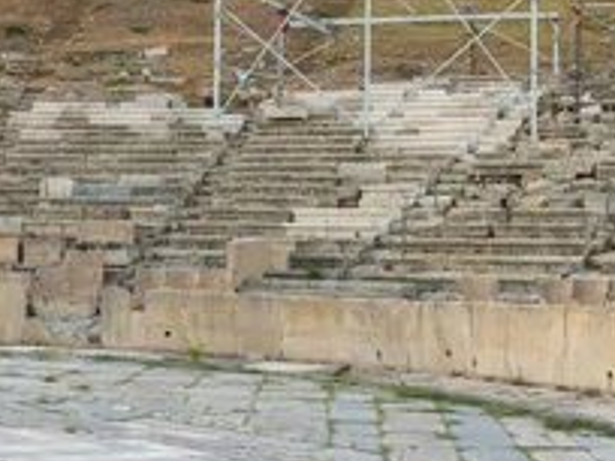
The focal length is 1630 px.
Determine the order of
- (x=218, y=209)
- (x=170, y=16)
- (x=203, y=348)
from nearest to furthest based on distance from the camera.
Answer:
(x=203, y=348)
(x=218, y=209)
(x=170, y=16)

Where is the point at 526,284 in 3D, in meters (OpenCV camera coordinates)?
(1.94, 0.48, 14.43)

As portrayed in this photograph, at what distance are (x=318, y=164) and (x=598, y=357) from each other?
9597 mm

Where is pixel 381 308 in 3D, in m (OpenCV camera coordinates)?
(0.58, 0.61, 12.83)

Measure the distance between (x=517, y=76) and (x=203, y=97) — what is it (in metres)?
5.20

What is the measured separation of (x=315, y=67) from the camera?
99.0ft

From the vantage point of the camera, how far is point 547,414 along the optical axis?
9.79 meters

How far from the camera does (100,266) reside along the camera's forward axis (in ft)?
53.2

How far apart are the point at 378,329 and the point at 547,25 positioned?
19.7 meters

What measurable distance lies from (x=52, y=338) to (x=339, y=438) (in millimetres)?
7078

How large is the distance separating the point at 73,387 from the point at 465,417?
3.16 metres

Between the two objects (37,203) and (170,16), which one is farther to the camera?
(170,16)

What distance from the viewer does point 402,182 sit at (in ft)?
62.4

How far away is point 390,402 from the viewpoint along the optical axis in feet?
34.4

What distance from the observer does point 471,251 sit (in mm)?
15859

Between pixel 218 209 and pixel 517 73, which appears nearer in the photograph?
pixel 218 209

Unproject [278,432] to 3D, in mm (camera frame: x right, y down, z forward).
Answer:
(-153, 1104, 9047)

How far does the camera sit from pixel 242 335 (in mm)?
13893

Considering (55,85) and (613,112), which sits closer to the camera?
(613,112)

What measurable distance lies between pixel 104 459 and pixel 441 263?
8100mm

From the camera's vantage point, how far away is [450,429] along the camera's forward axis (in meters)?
9.15

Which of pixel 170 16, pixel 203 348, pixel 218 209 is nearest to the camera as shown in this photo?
pixel 203 348

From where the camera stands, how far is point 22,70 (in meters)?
31.0
